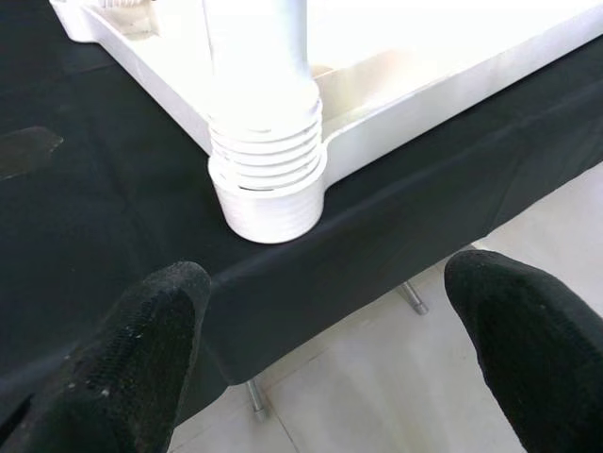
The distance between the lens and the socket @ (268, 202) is 192 millimeters.
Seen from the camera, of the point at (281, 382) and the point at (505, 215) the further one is the point at (281, 382).
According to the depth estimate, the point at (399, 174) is 248 millimeters from the camera.
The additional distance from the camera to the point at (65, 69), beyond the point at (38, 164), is 100 millimeters.
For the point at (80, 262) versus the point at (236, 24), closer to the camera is the point at (236, 24).
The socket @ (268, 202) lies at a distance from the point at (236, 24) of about 81 millimeters.
